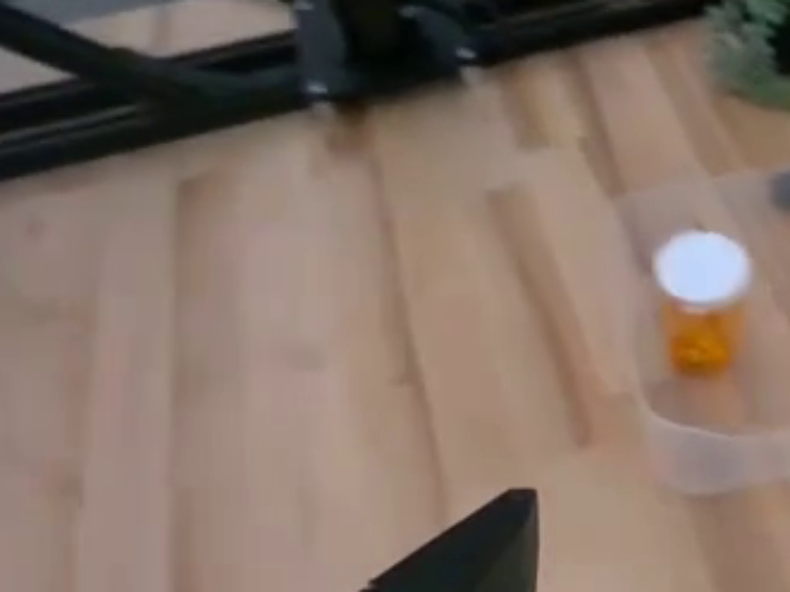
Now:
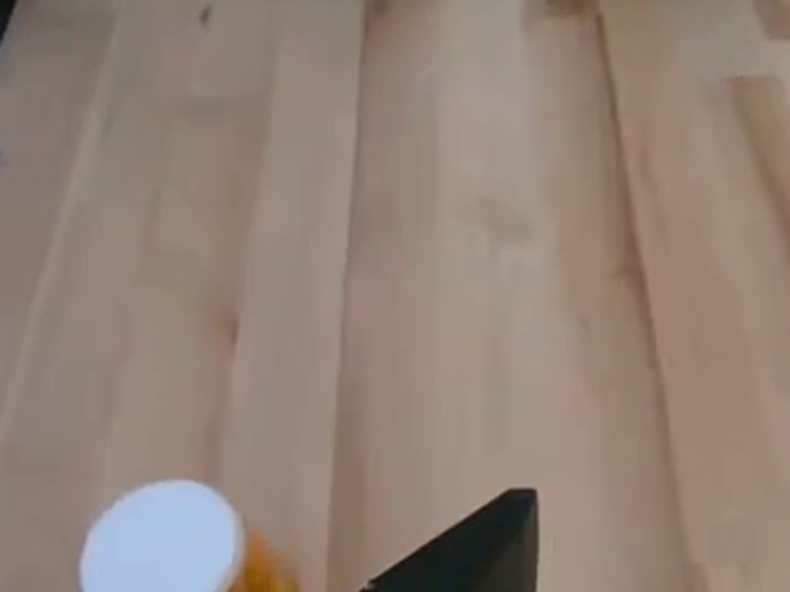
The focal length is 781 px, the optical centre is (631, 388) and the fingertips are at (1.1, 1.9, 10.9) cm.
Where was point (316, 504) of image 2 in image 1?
out of view
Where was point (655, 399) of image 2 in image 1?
[435, 486]
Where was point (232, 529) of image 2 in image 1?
out of view
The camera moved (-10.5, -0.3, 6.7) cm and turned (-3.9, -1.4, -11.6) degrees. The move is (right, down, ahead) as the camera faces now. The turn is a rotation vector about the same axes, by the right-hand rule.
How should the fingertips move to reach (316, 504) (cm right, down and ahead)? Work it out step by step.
Match in image 1: out of view, so can't triangulate
Estimated depth ≈ 30.6 cm
Right of the camera = (x − centre x) × depth / focal length = (316 − 631) × 30.6 / 781 = -12.3 cm
Down from the camera = (y − centre y) × depth / focal length = (504 − 388) × 30.6 / 781 = 4.5 cm
From the fingertips = (right, down, depth) − fingertips = (-12.3, 4.5, 30.6) − (1.1, 1.9, 10.9) = (-13.4, 2.6, 19.7) cm
Between the fingers? no
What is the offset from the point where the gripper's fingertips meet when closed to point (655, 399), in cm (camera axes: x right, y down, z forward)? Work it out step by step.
Match in image 1: (435, 486)
Lens distortion: small
With the camera's turn undone = (435, 486) rotated by (3.9, 1.4, 11.6) degrees = (446, 393)
Disparity in x = 446 − 655 = -209 px
Pixels from centre = 446 − 631 = -185 px
Depth = (focal length × move right − pixels from centre × move ahead) / disparity = (781 × (-10.5) − (-185) × 6.7) / (-209) = (-8200.5 − (-1239.5)) / (-209) = -6961 / (-209) = 33.3 cm
Right of the camera = (x − centre x) × depth / focal length = (655 − 631) × 33.3 / 781 = 1.0 cm
Down from the camera = (y − centre y) × depth / focal length = (399 − 388) × 33.3 / 781 = 0.5 cm
From the fingertips = (right, down, depth) − fingertips = (1.0, 0.5, 33.3) − (1.1, 1.9, 10.9) = (-0.1, -1.4, 22.4) cm
Between the fingers? no
